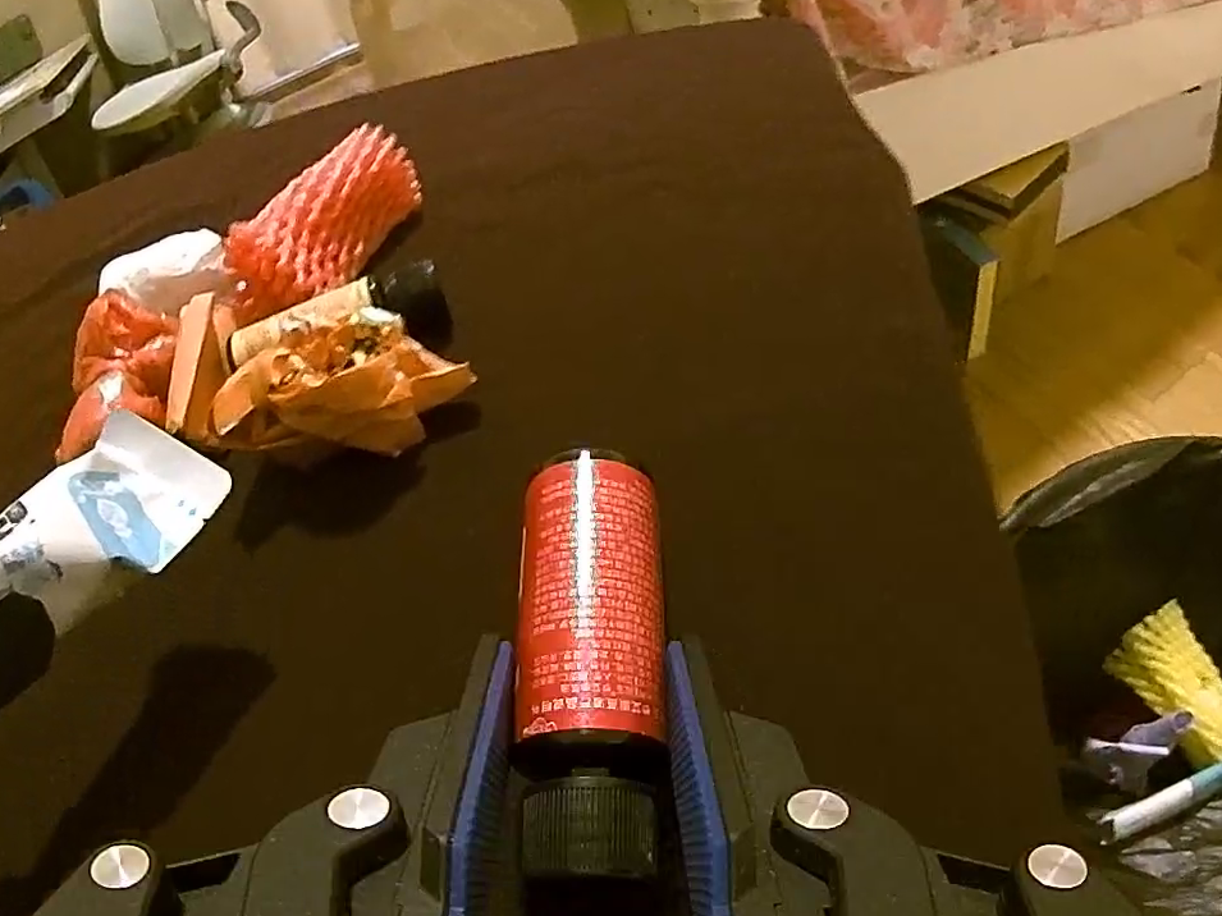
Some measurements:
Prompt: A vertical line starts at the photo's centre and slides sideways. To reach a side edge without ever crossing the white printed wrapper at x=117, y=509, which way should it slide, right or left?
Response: right

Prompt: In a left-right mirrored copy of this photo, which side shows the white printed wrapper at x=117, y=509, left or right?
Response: right

